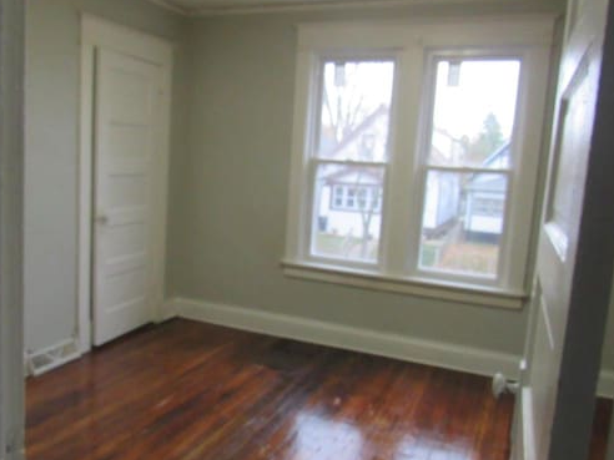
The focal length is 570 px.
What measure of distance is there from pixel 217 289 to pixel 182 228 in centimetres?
59

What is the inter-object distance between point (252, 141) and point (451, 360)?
216cm

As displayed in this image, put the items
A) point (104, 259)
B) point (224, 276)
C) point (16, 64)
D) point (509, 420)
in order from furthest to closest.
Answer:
point (224, 276) → point (104, 259) → point (509, 420) → point (16, 64)

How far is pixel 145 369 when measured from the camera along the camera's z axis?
141 inches

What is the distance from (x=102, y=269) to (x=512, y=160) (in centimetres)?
282

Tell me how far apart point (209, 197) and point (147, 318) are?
1.08m

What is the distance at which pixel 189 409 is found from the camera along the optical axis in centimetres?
308

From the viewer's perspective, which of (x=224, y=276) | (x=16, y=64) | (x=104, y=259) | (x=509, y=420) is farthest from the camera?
(x=224, y=276)

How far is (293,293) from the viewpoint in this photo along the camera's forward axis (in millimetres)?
4383

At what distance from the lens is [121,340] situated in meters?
4.07

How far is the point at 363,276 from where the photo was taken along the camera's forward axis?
414cm

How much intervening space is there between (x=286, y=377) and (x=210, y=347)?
73 centimetres

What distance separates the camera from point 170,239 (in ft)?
15.1

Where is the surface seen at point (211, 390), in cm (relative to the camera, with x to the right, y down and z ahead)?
(-57, 95, 335)

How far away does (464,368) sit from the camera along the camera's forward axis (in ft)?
12.9

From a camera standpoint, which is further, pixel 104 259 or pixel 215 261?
pixel 215 261

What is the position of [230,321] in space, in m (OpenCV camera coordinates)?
(-0.62, 0.74, 4.60)

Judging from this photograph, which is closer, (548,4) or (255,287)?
(548,4)

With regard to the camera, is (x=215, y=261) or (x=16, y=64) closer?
(x=16, y=64)

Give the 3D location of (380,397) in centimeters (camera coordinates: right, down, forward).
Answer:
(44, 101, 344)

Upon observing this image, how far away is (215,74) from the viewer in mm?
4475

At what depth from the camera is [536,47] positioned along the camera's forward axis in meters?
3.58

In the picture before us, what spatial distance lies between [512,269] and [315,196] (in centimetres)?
147
